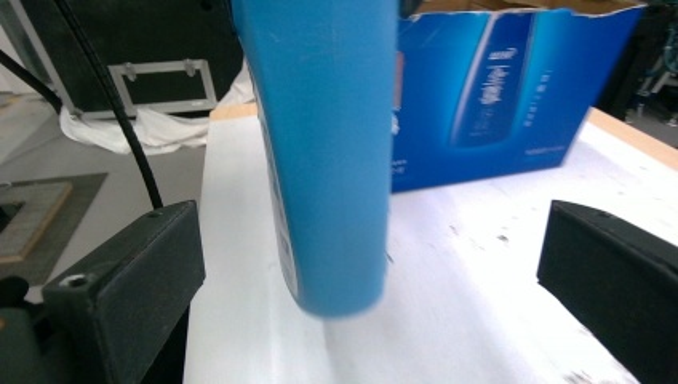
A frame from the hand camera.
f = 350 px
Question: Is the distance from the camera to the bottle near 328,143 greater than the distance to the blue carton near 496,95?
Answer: No

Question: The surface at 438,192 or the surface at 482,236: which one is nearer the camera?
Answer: The surface at 482,236

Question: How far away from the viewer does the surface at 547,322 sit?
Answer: 235 mm

